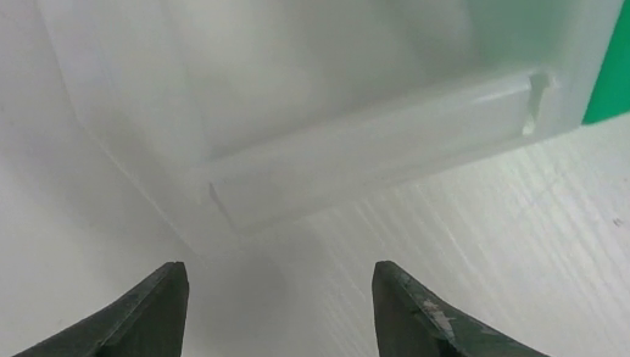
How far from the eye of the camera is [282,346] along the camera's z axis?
0.191 metres

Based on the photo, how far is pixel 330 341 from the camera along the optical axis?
7.51 inches

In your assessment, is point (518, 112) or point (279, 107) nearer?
point (518, 112)

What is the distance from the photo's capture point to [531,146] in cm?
18.7

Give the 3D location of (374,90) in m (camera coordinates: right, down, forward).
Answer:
(0.020, -0.030, 0.185)

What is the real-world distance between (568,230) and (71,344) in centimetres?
16.7

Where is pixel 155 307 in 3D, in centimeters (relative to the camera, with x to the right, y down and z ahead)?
(-3.4, 2.7, 10.8)

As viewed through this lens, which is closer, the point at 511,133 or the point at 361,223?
the point at 511,133

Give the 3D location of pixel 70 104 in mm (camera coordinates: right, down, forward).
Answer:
(-88, -27, 185)

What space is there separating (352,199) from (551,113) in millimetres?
70

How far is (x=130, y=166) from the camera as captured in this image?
18.6 centimetres

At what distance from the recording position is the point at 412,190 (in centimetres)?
18.8

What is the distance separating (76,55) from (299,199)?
0.094 metres

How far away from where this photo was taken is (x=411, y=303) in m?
0.108

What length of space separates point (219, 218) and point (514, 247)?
4.15 inches

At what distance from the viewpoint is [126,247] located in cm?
18.8

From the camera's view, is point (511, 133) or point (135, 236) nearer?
point (511, 133)

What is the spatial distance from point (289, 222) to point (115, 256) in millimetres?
65

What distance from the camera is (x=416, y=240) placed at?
0.189 m

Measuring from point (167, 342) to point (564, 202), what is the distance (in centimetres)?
14.3

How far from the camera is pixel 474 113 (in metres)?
0.148
